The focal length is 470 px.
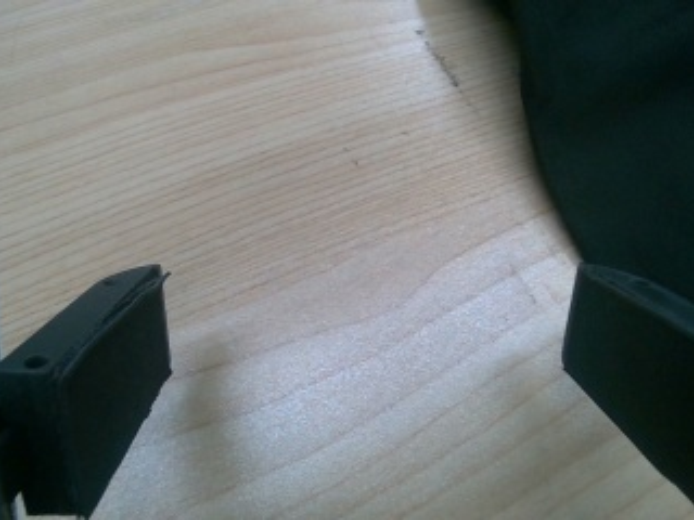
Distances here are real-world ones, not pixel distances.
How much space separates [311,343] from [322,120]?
72 mm

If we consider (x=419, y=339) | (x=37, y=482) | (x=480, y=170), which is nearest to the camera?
(x=37, y=482)

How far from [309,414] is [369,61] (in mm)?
116

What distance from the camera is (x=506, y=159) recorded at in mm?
143

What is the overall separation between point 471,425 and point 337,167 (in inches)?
3.09

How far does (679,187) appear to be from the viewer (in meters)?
0.13

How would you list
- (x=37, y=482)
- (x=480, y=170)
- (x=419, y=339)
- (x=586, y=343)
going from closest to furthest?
(x=37, y=482)
(x=586, y=343)
(x=419, y=339)
(x=480, y=170)

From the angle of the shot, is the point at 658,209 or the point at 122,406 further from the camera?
the point at 658,209

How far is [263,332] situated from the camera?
0.381 feet

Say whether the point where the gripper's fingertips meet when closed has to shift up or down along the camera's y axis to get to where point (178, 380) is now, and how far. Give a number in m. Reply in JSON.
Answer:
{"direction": "down", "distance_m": 0.021}

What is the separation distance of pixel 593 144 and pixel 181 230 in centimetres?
12.2

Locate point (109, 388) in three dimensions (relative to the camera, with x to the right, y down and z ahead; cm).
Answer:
(-3.6, 2.0, 6.9)

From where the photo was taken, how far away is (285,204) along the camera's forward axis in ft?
0.44

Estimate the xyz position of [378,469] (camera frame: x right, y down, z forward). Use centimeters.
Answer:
(0.7, 4.6, 10.3)

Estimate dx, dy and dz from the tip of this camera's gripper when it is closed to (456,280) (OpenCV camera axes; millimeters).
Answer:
(26, -2, 10)

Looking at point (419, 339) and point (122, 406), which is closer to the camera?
point (122, 406)

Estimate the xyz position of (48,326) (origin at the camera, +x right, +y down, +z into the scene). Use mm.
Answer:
(-44, 10, 67)

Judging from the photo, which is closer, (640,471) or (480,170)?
(640,471)

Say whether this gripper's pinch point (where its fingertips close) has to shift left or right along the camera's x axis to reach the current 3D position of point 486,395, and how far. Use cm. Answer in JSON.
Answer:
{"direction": "right", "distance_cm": 3.0}

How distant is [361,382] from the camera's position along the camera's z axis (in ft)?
0.37

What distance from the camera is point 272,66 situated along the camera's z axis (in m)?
0.16

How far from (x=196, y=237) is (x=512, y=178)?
0.09 meters

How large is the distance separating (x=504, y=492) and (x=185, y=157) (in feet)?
0.40

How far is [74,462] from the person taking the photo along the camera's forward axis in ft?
0.20

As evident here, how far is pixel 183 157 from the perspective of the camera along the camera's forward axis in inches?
5.52

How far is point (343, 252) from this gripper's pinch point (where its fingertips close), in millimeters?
16

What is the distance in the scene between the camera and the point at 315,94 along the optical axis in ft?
0.50
